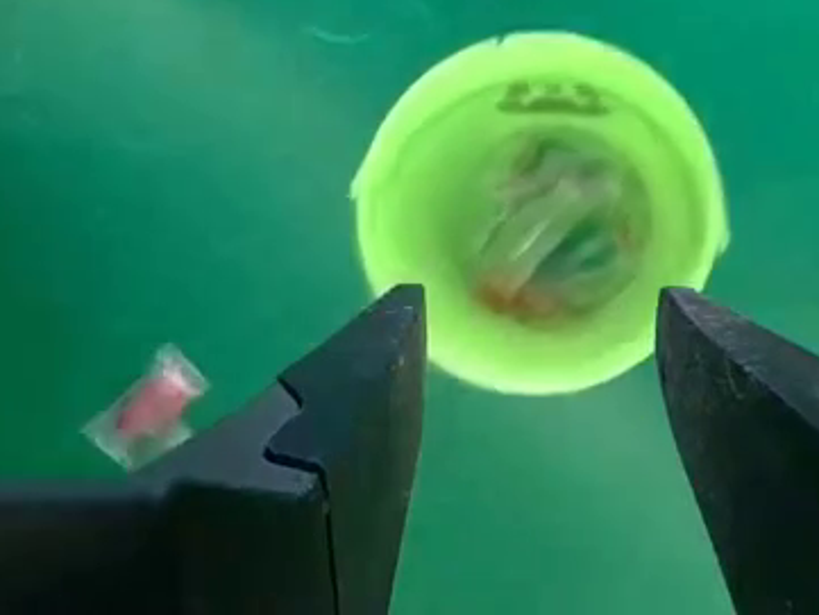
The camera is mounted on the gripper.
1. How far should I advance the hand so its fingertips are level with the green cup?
about 25.0 cm
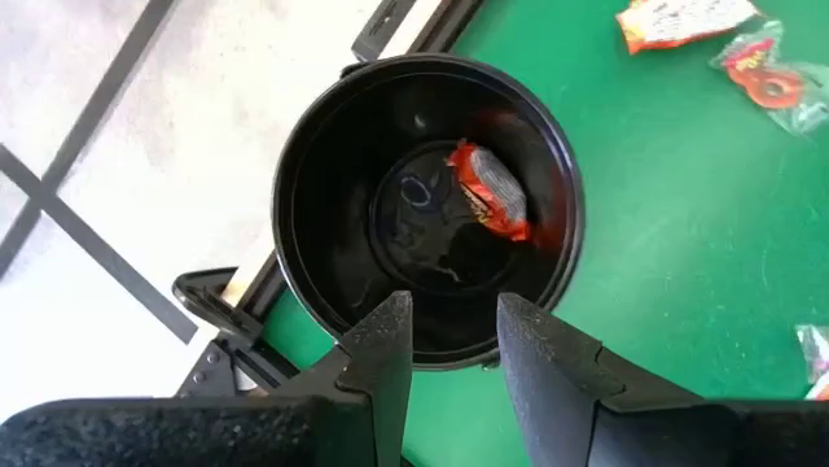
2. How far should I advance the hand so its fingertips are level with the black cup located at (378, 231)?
about 19.9 cm
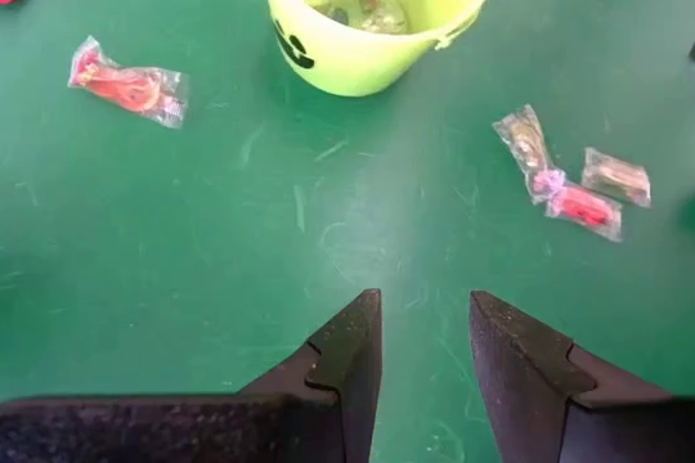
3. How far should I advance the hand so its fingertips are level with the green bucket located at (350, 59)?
about 17.1 cm
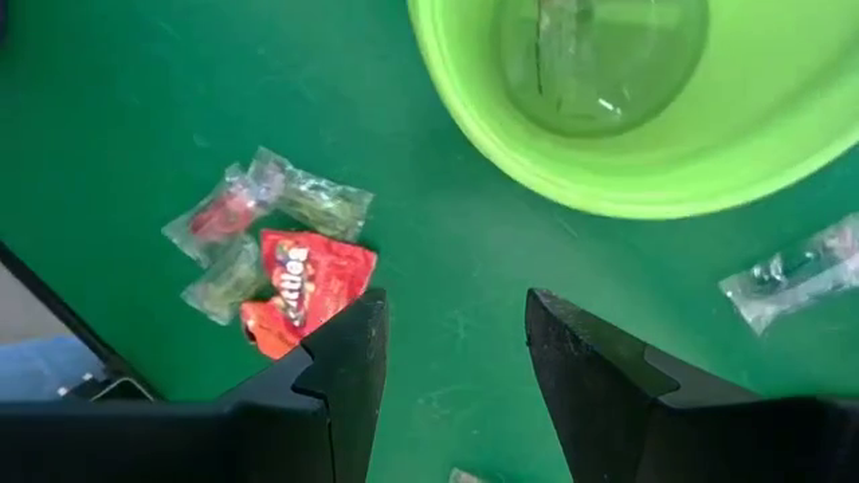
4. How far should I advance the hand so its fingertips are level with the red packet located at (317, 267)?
about 15.6 cm
